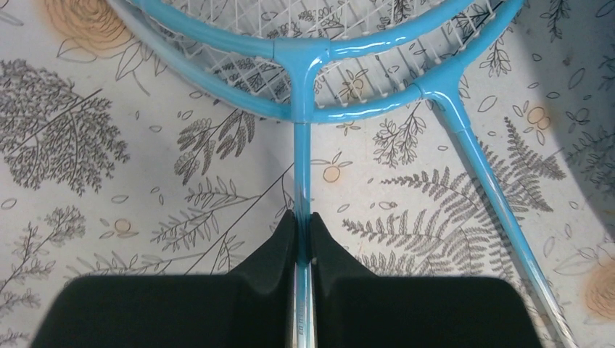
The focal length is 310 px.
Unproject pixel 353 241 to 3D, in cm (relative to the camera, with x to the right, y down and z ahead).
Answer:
(2.3, 3.4, 16.5)

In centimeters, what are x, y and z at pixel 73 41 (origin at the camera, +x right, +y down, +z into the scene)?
(-10.0, -5.8, 13.1)

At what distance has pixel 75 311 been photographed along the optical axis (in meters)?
0.032

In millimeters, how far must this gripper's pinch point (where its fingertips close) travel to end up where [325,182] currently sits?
20

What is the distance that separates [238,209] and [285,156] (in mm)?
36

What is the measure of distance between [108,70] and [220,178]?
67 mm

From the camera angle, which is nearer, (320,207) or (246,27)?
(246,27)

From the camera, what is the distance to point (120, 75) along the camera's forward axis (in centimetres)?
13.6

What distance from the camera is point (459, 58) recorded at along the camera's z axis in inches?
5.36

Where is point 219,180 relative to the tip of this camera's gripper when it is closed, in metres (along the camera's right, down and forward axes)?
(-0.041, -0.017, 0.002)

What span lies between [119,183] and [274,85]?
0.088 m

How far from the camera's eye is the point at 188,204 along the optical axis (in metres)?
0.153

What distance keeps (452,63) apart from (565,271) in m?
0.142

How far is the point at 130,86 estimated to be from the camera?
0.451 feet

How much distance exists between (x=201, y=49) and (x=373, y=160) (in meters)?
0.093

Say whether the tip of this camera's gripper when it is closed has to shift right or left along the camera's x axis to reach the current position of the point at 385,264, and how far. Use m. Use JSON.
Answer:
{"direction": "right", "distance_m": 0.044}

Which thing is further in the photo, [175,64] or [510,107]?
[510,107]

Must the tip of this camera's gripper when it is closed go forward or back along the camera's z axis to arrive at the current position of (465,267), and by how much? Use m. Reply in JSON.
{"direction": "forward", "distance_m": 0.024}

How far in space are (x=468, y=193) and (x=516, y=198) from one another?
0.027m

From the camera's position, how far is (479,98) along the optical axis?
0.490 ft

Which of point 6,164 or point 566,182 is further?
point 566,182

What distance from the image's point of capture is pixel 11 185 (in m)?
0.145

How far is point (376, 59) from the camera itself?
14.1 centimetres

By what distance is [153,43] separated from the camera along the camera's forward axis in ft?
0.419

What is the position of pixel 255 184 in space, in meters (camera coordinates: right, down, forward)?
(-0.026, 0.004, 0.153)
